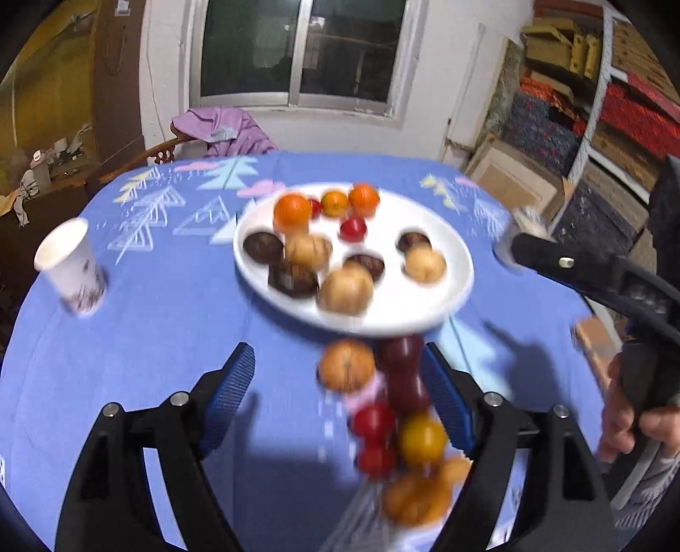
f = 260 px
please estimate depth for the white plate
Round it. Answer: 24 centimetres.
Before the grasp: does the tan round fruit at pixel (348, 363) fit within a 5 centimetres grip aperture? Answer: Yes.
